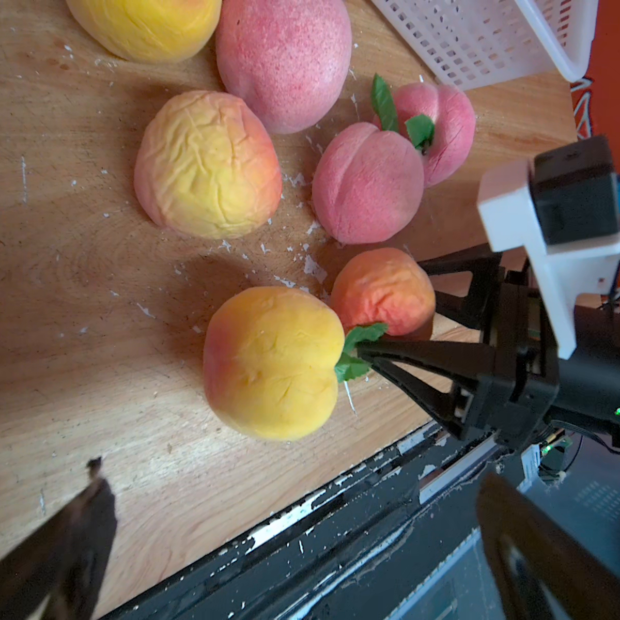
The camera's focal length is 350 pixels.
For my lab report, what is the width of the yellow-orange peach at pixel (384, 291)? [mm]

Roughly 61 mm

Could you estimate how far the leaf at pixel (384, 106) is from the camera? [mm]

Roughly 230 mm

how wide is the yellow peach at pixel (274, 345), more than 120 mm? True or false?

False

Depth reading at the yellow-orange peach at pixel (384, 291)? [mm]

Roughly 205 mm

